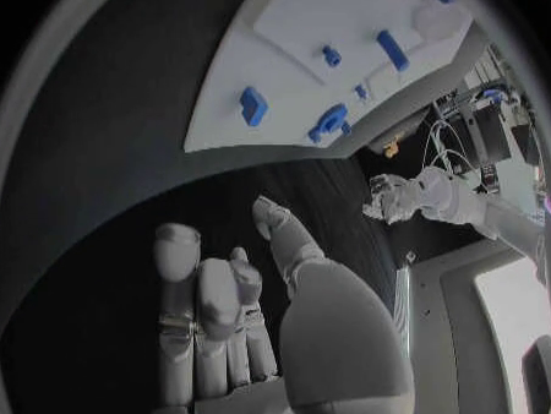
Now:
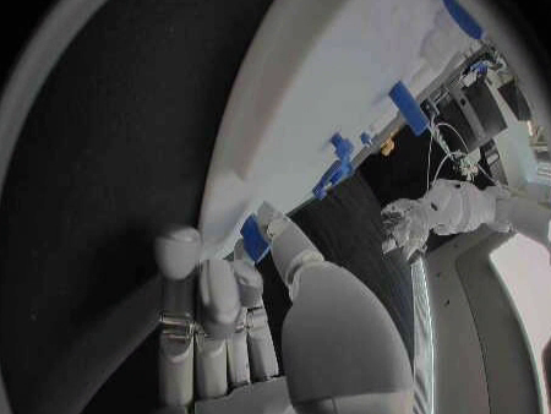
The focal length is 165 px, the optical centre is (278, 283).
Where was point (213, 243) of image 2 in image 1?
[215, 111]
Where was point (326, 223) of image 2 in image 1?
[319, 203]
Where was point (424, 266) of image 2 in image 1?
[409, 275]
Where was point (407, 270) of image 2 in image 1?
[392, 273]
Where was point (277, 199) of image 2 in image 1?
[274, 108]
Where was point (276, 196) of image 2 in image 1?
[274, 103]
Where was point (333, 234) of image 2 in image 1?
[325, 215]
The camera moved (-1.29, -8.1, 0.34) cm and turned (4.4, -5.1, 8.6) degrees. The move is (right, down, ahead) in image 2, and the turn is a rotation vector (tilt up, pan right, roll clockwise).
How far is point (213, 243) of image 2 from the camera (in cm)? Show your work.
In image 1: (215, 111)
Lens distortion: too large to triangulate
Depth by eye ≈ 12.4 cm
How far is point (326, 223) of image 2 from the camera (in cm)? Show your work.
In image 1: (319, 203)
Lens distortion: too large to triangulate
Depth by eye ≈ 111.1 cm
